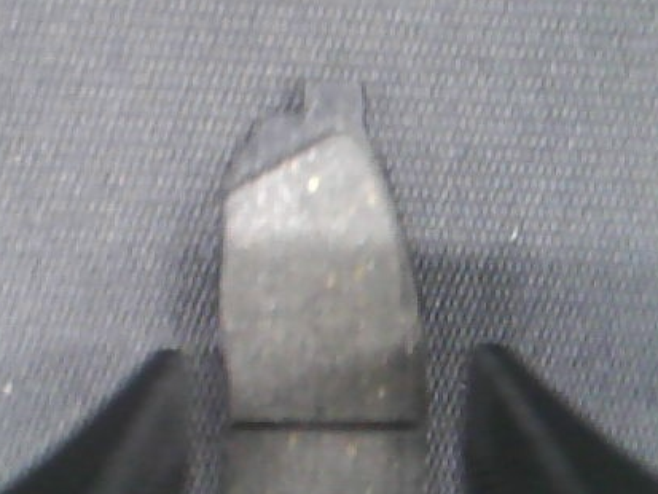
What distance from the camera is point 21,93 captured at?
0.14 metres

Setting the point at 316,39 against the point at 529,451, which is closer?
the point at 529,451

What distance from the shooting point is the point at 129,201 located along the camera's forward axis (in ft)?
0.48

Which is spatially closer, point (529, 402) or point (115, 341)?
point (529, 402)

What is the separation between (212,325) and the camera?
15.0 centimetres

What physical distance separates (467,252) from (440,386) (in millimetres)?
27

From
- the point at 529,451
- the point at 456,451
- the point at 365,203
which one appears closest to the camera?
the point at 529,451

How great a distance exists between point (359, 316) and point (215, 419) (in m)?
0.04

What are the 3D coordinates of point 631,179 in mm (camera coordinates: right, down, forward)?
(57, -13, 148)

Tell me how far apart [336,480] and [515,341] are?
1.69 inches

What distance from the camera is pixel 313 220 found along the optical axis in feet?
0.44

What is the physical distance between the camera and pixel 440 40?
0.14 m

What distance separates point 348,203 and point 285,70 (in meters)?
0.03

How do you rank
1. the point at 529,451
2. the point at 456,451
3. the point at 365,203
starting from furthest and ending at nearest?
the point at 456,451
the point at 365,203
the point at 529,451

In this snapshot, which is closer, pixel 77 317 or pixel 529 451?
pixel 529 451

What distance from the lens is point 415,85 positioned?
0.475ft

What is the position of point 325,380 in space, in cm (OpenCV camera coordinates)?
(-0.1, 2.3, 13.9)

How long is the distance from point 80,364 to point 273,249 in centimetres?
4.6

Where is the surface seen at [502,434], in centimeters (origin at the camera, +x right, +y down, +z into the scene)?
(2.2, 2.4, 10.4)

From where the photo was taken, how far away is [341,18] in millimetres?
142

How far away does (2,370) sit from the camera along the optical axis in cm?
15.2

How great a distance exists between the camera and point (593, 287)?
15.2 cm

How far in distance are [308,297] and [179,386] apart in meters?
0.04
